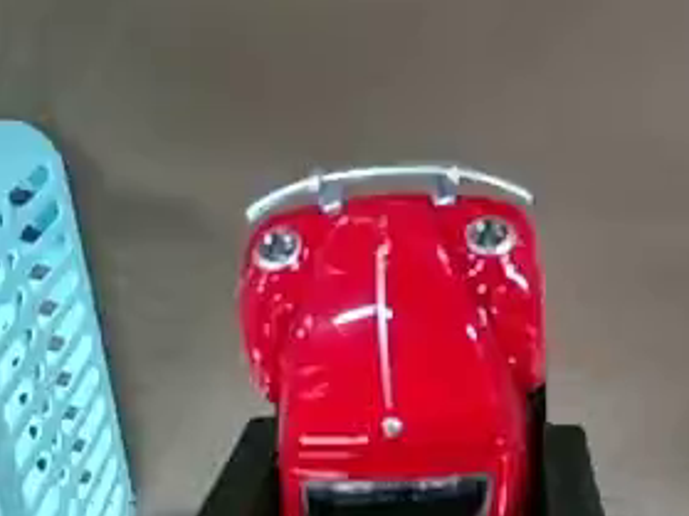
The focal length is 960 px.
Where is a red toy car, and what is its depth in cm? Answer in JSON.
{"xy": [393, 299], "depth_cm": 13.7}
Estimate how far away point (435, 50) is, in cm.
47.5
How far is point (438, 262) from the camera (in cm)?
14.0
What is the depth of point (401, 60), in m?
0.48
